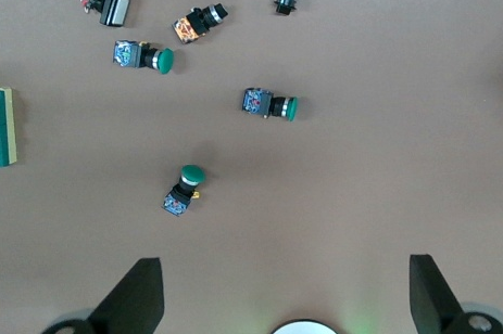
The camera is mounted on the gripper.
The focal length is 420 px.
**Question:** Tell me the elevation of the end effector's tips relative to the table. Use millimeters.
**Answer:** ~488 millimeters

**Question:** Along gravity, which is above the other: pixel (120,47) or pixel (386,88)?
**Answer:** pixel (120,47)

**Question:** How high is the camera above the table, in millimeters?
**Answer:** ~636 millimeters

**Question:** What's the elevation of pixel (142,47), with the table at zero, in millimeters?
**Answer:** ~25 millimeters

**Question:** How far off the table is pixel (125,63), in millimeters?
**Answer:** ~28 millimeters

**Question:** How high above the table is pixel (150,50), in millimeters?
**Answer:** ~19 millimeters

